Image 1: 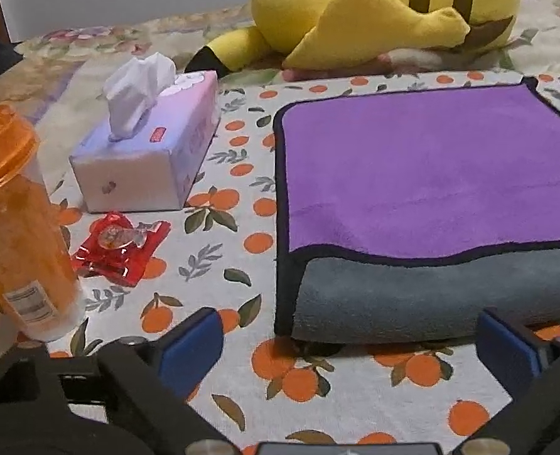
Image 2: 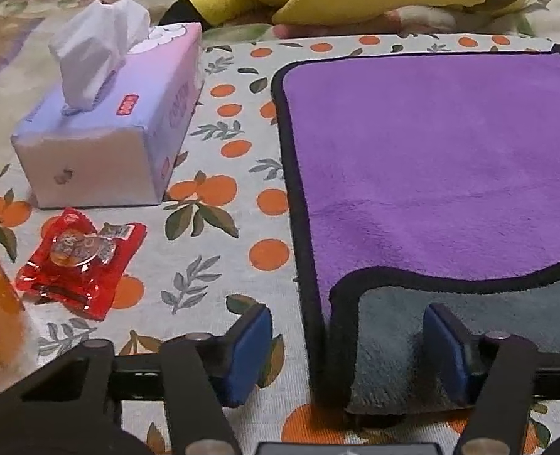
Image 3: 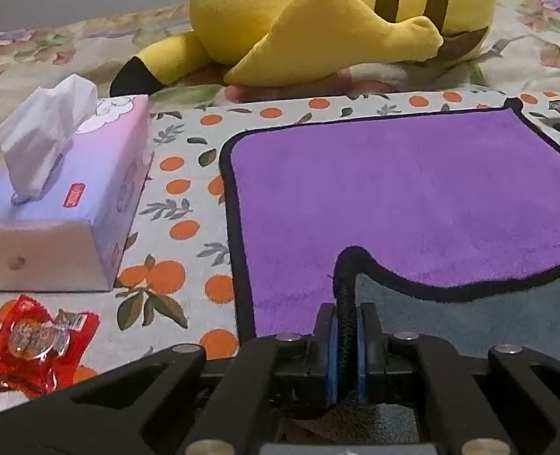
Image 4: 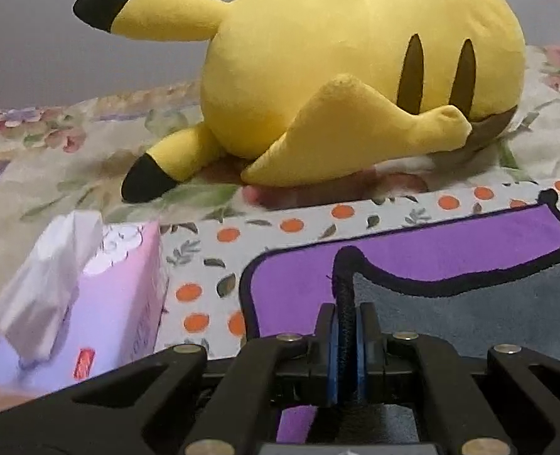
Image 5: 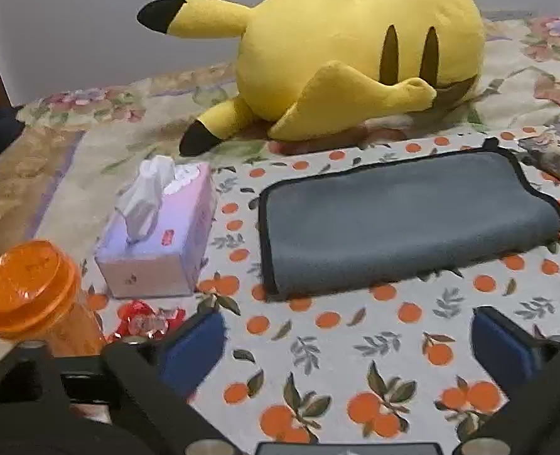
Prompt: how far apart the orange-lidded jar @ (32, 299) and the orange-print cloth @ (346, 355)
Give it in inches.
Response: about 9.4 inches

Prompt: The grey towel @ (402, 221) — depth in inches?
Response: about 17.9 inches

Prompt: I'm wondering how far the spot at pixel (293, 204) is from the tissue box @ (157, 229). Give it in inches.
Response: about 6.1 inches

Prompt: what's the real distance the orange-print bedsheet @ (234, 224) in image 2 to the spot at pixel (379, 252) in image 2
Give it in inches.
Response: about 3.1 inches

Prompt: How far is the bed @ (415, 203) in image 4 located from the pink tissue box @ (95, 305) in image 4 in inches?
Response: about 11.6 inches

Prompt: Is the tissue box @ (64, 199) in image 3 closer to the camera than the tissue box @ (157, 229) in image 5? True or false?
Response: true

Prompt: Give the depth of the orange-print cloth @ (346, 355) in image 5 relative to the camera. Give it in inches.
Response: about 14.2 inches

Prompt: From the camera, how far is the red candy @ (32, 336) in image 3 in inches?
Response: about 8.8 inches

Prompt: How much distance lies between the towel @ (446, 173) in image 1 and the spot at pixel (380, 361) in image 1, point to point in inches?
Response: about 7.1 inches

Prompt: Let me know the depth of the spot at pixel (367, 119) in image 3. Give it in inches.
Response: about 16.1 inches

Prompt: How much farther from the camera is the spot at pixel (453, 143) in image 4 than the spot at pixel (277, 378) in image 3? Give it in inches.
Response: 14.2 inches

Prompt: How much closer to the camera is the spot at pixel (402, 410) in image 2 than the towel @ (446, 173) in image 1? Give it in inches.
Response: 7.8 inches

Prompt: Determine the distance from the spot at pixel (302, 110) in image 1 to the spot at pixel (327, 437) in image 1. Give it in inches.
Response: about 13.2 inches

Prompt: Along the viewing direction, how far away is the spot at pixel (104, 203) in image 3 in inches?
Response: about 10.0 inches

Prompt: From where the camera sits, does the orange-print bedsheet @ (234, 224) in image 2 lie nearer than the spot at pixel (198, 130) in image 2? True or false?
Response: true

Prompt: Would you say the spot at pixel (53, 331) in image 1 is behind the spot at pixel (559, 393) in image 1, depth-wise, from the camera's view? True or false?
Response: true

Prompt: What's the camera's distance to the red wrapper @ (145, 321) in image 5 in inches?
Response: about 16.0 inches

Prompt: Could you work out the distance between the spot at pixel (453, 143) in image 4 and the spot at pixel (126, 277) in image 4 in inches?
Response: about 13.6 inches

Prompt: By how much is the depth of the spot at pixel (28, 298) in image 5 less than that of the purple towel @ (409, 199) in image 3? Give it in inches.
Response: 1.9 inches

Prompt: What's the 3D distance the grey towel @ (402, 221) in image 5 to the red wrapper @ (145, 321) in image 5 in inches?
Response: about 10.4 inches

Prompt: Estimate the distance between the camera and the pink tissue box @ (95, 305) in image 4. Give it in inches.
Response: about 10.3 inches

